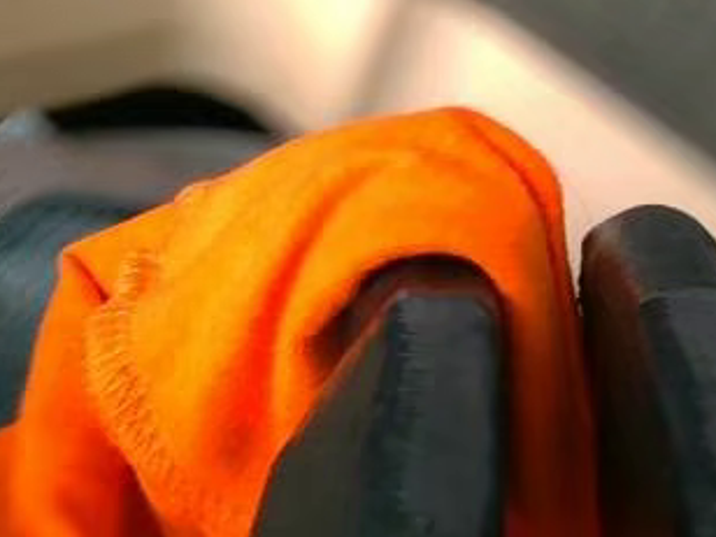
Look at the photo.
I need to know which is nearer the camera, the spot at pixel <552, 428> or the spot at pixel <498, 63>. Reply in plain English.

Comparing the spot at pixel <552, 428> and the spot at pixel <498, 63>, the smaller distance from the camera belongs to the spot at pixel <552, 428>.

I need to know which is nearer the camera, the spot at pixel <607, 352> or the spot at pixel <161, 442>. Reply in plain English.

Comparing the spot at pixel <607, 352> and the spot at pixel <161, 442>, the smaller distance from the camera belongs to the spot at pixel <607, 352>.

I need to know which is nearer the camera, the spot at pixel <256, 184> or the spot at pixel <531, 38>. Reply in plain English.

Comparing the spot at pixel <256, 184> and the spot at pixel <531, 38>, the smaller distance from the camera belongs to the spot at pixel <256, 184>.

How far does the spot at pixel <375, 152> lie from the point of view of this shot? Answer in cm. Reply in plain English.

The spot at pixel <375, 152> appears at a camera distance of 9.0 cm.

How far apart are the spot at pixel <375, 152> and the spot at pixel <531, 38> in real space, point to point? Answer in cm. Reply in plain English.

The actual distance between the spot at pixel <375, 152> and the spot at pixel <531, 38> is close to 19.5 cm.

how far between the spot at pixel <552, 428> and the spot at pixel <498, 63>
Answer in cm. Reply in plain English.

The estimated distance from the spot at pixel <498, 63> to the spot at pixel <552, 428> is 21.6 cm.

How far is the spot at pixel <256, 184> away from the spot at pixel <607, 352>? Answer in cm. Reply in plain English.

The straight-line distance between the spot at pixel <256, 184> and the spot at pixel <607, 352> is 3.9 cm.

